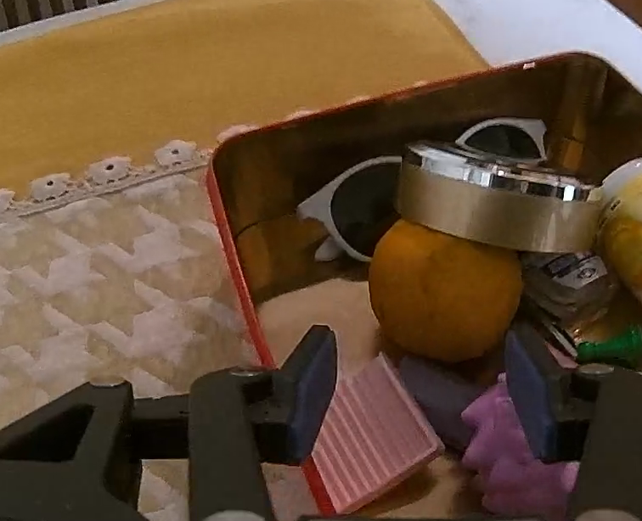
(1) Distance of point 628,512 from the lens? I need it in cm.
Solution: Maybe 6.1cm.
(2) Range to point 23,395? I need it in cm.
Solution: 24.4cm from the camera.
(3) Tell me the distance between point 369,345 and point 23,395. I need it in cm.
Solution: Around 14.8cm.
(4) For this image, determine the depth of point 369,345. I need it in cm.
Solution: I'd estimate 24.8cm.
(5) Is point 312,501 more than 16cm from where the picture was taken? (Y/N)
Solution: Y.
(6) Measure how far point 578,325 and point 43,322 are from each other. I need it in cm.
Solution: Straight line: 22.7cm.
